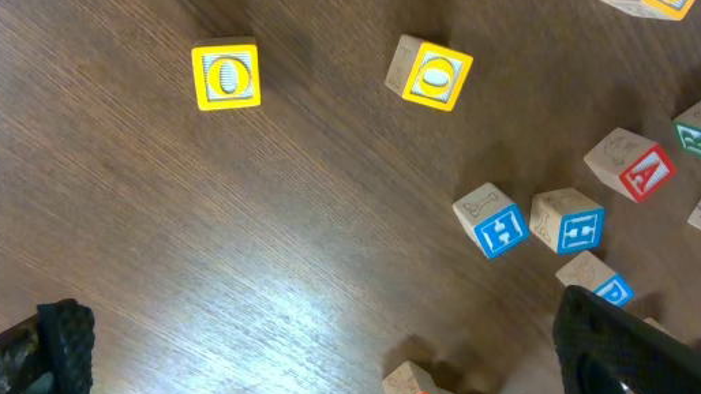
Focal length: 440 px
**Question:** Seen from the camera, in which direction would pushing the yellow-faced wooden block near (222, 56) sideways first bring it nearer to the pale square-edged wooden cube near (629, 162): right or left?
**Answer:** right

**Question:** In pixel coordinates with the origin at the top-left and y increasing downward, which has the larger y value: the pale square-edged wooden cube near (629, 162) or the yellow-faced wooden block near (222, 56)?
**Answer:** the pale square-edged wooden cube

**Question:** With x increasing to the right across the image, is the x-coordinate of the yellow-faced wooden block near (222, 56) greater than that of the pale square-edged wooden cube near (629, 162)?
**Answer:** no

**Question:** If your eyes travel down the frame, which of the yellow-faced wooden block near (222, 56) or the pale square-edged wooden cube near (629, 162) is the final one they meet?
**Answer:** the pale square-edged wooden cube

